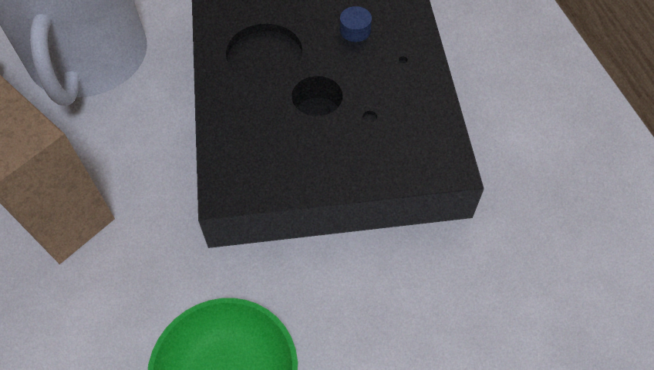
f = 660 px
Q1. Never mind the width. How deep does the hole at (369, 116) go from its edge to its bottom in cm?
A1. 0.3

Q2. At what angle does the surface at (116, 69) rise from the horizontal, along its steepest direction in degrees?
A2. 90

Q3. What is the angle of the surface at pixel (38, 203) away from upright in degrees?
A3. 0

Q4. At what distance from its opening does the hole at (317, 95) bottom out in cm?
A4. 2.3

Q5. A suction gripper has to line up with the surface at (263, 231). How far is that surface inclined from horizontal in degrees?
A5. 90

